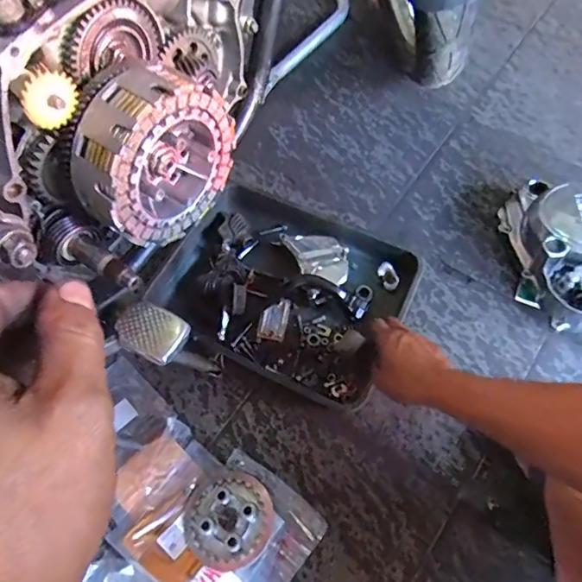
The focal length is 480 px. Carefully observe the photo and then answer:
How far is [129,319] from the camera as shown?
0.388 meters

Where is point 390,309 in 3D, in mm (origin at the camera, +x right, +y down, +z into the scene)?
(142, 27, 689)

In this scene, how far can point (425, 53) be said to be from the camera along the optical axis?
0.686 metres

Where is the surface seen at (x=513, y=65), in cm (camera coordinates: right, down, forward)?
(43.0, -43.7, 93.3)

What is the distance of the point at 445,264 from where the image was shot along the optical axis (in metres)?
0.759

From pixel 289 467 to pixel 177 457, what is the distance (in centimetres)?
14.7

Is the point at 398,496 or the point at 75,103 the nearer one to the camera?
the point at 75,103

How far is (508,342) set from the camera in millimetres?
691

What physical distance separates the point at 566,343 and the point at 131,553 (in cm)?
63.8

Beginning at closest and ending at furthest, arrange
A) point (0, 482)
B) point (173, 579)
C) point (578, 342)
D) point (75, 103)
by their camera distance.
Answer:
1. point (0, 482)
2. point (75, 103)
3. point (173, 579)
4. point (578, 342)

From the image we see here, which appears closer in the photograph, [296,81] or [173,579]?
[173,579]

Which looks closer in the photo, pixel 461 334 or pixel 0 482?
pixel 0 482

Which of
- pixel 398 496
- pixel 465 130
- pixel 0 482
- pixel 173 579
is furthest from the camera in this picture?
pixel 465 130

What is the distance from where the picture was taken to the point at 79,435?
0.158 metres

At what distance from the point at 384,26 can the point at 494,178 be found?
432 millimetres

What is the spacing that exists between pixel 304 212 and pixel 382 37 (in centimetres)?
49.6

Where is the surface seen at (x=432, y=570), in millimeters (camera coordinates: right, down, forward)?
(168, 333, 576)

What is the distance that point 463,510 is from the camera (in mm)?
600

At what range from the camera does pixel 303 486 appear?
2.029 feet

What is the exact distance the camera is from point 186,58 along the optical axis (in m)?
0.389

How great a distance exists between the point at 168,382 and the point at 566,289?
565 millimetres

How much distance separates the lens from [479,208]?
2.605 ft

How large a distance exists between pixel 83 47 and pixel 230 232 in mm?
459
